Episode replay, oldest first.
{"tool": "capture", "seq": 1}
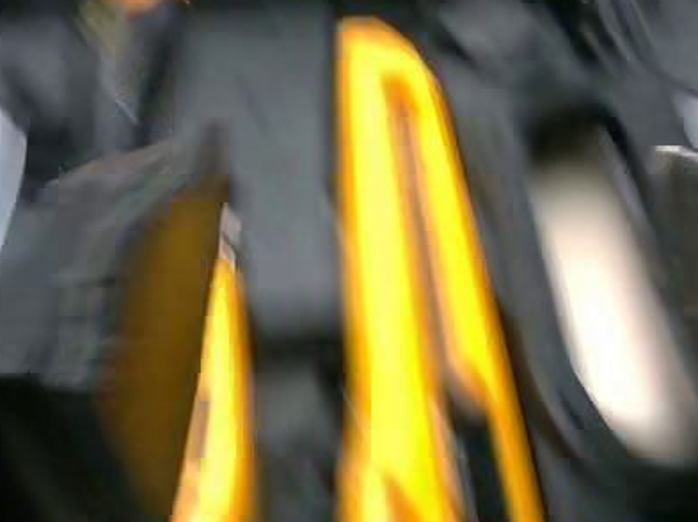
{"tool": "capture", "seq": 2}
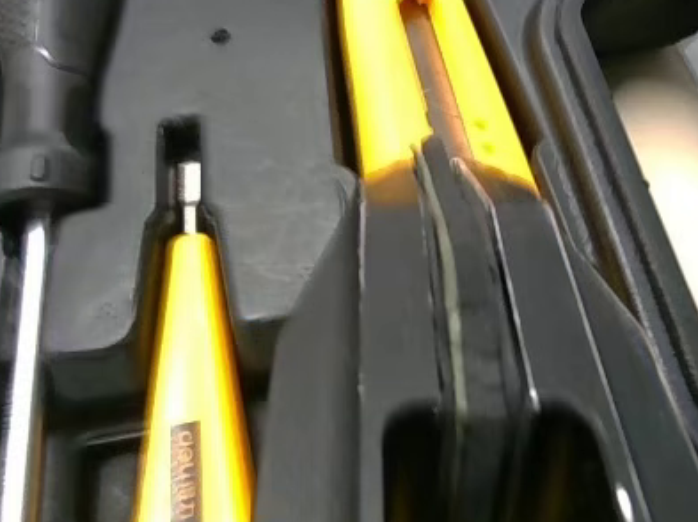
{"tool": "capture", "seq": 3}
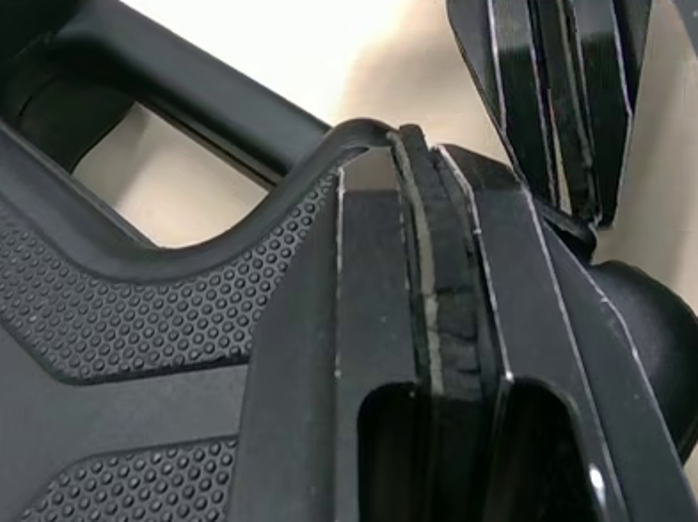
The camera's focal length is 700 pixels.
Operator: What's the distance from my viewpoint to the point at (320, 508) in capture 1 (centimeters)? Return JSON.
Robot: {"value_cm": 14.4}
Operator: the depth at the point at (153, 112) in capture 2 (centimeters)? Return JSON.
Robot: {"value_cm": 13.8}
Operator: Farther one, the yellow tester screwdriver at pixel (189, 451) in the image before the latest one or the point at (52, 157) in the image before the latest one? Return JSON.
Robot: {"value": "point at (52, 157) in the image before the latest one"}
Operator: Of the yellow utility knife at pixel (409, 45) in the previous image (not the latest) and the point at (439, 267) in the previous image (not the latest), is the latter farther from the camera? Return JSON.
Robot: {"value": false}
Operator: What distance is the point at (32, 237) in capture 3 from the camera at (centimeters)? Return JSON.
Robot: {"value_cm": 11.9}
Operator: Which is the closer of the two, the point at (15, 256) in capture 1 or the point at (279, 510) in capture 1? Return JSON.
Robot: {"value": "point at (15, 256) in capture 1"}
